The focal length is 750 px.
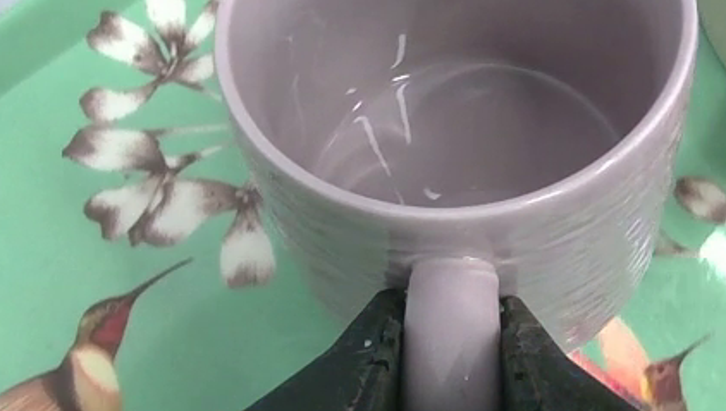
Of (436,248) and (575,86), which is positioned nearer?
(436,248)

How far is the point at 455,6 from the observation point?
0.17 meters

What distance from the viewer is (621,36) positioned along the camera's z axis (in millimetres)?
151

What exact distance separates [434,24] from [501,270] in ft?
0.23

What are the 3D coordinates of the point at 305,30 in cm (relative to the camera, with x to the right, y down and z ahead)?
(-1.1, -3.7, 16.1)

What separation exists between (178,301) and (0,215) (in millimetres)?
60

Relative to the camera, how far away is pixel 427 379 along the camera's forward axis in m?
0.12

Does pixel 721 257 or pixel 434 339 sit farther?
pixel 721 257

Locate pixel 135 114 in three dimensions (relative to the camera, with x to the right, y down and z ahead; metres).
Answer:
(-0.070, -0.028, 0.245)

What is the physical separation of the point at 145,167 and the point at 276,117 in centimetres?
9.8

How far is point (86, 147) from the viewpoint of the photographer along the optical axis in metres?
0.24

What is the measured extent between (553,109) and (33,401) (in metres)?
0.17

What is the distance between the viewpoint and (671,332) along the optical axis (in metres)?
0.22

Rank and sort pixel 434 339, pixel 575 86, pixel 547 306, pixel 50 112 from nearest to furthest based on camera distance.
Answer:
1. pixel 434 339
2. pixel 547 306
3. pixel 575 86
4. pixel 50 112

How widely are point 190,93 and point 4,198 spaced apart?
2.51 inches

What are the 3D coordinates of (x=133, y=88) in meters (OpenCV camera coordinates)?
(-0.071, -0.037, 0.246)

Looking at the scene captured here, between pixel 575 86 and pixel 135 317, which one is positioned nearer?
pixel 575 86

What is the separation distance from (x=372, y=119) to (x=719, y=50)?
129mm

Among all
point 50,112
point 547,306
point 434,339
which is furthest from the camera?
point 50,112

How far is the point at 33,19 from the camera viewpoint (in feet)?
0.80

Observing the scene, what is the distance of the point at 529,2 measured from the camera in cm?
16.5

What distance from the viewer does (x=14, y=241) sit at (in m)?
0.24

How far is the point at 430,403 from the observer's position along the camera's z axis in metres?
0.12
